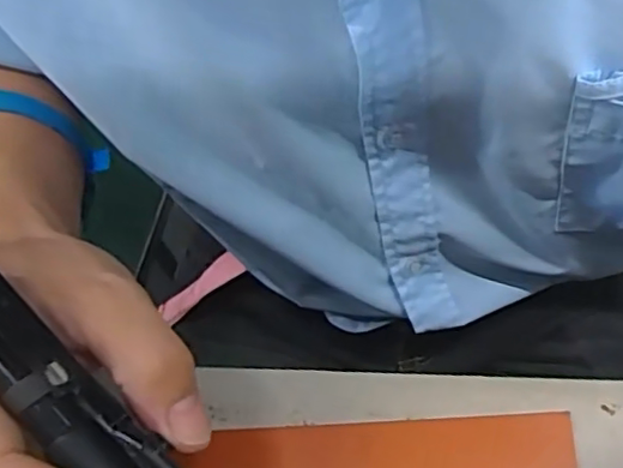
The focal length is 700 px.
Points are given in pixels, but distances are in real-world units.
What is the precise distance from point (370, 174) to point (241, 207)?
6.9 centimetres

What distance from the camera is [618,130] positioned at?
279 millimetres

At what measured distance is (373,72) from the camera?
28.0 centimetres

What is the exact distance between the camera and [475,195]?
1.160 feet

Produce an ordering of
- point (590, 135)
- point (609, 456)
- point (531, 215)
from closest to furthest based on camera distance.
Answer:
1. point (609, 456)
2. point (590, 135)
3. point (531, 215)

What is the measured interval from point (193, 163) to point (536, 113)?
0.161m

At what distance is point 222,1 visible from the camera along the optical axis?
275mm

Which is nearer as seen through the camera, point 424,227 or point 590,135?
point 590,135

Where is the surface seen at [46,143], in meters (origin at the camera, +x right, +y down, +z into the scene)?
(-0.119, -0.040, 0.359)

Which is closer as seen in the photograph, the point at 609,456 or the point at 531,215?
the point at 609,456

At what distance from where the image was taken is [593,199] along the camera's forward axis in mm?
334

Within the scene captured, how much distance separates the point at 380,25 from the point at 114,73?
0.384 feet

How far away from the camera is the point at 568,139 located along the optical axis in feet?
0.967

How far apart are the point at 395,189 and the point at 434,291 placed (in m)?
0.084

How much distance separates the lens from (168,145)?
0.344 meters

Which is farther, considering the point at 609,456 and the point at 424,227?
the point at 424,227

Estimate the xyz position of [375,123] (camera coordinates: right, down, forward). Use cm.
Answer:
(3.1, -4.9, 31.8)

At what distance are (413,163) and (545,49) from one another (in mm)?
100

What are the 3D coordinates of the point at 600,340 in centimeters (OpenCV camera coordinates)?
(20.5, 7.4, 46.4)

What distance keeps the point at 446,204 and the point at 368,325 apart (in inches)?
6.12

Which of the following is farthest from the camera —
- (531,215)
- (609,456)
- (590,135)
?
(531,215)

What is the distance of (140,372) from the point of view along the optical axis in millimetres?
225

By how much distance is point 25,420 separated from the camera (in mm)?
215
